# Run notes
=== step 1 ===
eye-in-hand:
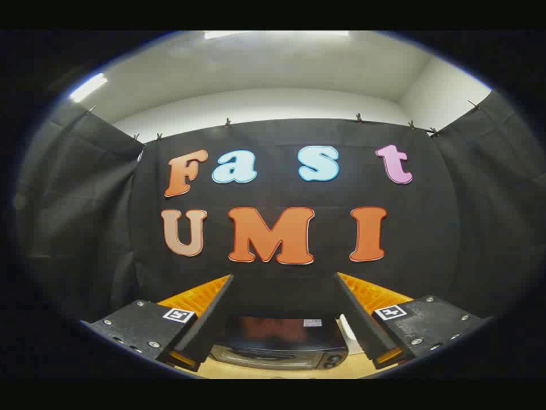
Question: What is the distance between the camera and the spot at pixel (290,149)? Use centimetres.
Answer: 94.3

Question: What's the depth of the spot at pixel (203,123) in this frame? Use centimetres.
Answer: 213.4

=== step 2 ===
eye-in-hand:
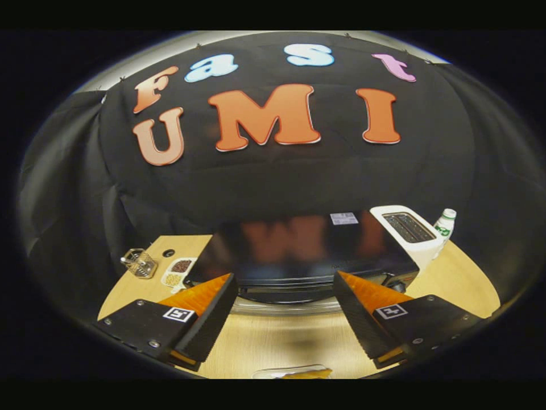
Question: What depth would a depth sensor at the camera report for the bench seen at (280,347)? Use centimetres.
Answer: 25.7

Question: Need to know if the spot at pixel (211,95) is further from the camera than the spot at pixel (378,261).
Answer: Yes.

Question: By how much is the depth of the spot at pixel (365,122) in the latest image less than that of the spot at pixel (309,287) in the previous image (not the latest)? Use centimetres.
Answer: 17.7

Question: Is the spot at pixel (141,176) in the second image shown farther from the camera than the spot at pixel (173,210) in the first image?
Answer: No.

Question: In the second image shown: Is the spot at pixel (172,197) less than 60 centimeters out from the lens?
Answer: No.

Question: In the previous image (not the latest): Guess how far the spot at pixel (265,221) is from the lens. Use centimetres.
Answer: 86.7

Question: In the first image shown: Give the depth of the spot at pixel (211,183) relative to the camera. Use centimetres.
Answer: 95.9

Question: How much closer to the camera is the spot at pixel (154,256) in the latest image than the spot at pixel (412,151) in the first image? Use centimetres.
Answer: 23.7

